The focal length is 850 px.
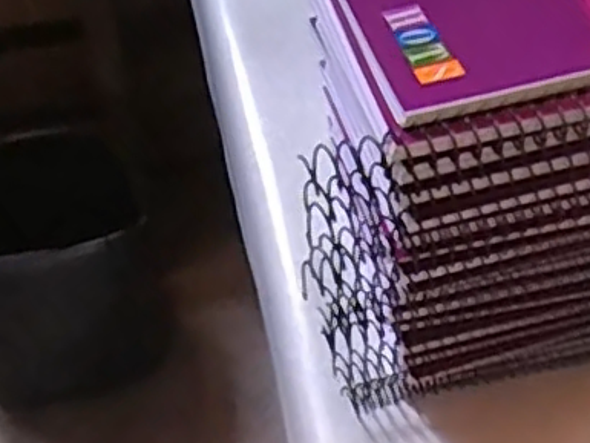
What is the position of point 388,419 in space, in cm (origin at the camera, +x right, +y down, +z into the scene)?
(4.1, 8.6, 37.3)

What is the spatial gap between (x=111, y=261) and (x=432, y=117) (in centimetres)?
92.6

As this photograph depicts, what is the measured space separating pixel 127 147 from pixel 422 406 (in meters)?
0.877

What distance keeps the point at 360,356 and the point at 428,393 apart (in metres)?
0.057

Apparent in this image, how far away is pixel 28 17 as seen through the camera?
3.724ft

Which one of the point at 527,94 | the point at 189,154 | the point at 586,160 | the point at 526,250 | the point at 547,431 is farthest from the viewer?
the point at 189,154

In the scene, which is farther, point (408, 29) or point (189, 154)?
point (189, 154)

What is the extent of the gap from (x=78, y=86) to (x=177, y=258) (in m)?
0.312

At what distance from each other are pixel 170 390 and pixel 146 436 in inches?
2.79

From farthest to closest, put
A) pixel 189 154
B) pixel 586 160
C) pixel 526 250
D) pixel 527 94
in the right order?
pixel 189 154 > pixel 526 250 > pixel 586 160 > pixel 527 94

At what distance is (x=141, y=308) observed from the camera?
3.781ft

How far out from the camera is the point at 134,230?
109.9 cm

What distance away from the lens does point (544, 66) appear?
0.761 ft

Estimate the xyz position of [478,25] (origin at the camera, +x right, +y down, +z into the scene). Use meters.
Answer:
(0.052, -0.055, 0.242)

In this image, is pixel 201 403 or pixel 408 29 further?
pixel 201 403

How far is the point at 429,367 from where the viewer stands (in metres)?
0.349

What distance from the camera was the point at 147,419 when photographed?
3.874ft

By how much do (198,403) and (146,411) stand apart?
0.073 m

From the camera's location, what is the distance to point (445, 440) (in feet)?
1.223

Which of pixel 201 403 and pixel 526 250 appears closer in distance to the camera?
pixel 526 250

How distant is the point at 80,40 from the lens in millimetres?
1208

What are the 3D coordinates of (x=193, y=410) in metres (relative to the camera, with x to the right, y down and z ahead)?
(-0.141, 0.263, 1.193)

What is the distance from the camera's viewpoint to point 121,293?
112.8 cm
